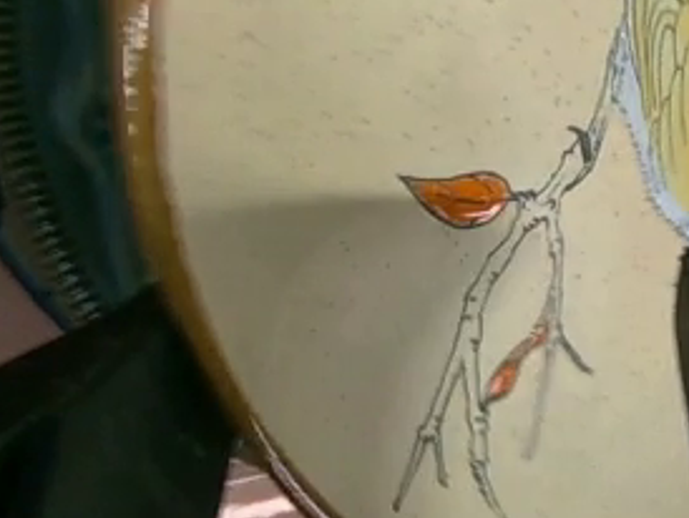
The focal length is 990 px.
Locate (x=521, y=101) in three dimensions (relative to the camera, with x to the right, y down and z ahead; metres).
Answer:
(0.025, -0.023, 0.139)

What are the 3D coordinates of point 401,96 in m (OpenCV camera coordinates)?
(0.007, -0.021, 0.127)

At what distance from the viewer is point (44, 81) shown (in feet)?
0.566

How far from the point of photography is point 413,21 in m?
0.126

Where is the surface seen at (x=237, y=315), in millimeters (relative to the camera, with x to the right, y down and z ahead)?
(-12, 6, 120)

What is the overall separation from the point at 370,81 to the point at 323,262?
23 mm

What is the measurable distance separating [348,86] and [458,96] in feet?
0.060

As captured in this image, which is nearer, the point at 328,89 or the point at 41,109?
the point at 328,89

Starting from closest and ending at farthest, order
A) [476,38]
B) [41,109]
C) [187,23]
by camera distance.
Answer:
1. [187,23]
2. [476,38]
3. [41,109]

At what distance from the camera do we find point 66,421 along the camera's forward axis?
92 mm

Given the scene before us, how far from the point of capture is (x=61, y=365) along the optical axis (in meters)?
0.104

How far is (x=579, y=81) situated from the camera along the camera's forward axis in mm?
145

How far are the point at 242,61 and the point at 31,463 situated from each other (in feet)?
0.162

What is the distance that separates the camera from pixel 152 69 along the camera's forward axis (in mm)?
109

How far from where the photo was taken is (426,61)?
12.8 centimetres

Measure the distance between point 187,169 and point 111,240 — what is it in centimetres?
6.5

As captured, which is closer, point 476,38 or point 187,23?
point 187,23

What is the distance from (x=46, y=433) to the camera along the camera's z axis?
0.291 feet

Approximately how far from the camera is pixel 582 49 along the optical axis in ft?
0.471

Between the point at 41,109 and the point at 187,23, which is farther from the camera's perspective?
the point at 41,109

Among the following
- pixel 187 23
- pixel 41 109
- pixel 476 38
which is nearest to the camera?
pixel 187 23

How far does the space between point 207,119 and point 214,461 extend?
49 millimetres
